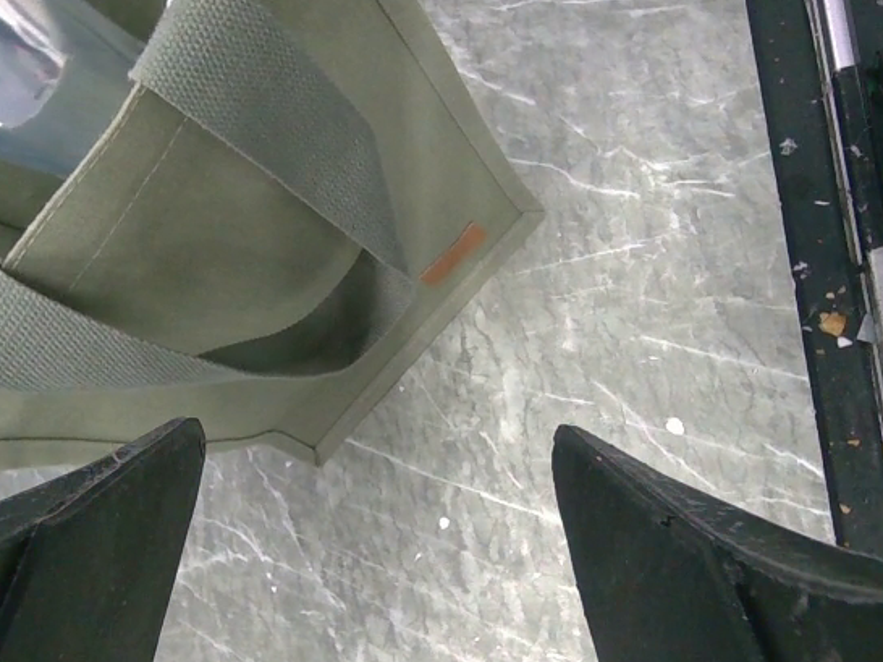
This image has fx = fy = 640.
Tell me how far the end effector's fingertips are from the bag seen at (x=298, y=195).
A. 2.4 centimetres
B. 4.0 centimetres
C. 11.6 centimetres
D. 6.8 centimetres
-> C. 11.6 centimetres
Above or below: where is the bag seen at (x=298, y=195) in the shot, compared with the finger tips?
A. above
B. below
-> A. above
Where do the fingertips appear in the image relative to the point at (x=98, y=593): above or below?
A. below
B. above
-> B. above
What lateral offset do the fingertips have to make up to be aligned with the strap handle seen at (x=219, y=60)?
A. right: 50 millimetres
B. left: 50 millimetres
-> B. left: 50 millimetres
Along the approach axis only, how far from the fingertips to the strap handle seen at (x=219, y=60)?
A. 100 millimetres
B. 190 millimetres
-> A. 100 millimetres
